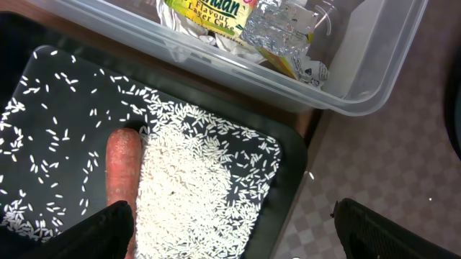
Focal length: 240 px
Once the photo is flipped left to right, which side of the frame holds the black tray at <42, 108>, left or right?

right

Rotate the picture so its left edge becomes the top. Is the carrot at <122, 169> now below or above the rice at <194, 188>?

above

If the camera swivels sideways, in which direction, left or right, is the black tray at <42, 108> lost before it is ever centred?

right

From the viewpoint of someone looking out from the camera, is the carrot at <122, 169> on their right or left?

left

